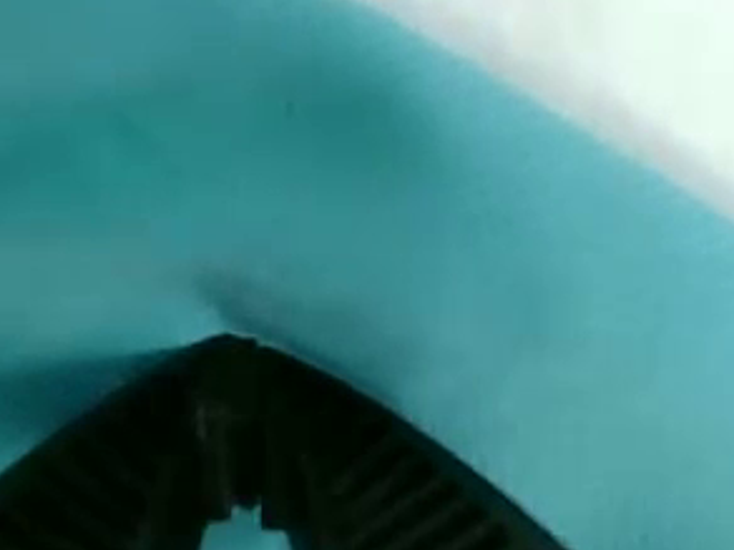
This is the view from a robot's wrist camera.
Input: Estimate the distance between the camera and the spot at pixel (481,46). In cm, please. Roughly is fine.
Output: 14
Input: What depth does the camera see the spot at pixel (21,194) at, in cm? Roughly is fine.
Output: 13
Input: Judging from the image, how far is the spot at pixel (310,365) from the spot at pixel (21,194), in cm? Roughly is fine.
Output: 4
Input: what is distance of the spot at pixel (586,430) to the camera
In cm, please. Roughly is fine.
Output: 14
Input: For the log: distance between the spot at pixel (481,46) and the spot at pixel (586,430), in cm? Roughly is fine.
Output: 5
